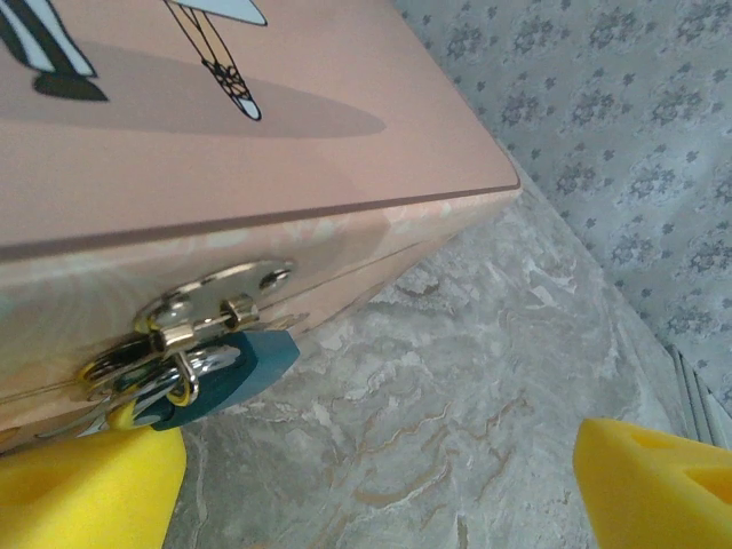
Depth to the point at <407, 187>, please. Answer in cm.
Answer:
9 cm
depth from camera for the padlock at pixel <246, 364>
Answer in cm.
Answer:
8 cm
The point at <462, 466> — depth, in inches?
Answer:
7 in
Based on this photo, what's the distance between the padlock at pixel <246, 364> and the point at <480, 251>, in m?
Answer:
0.26 m
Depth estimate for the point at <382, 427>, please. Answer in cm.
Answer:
17 cm
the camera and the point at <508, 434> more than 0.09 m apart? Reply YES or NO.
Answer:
YES
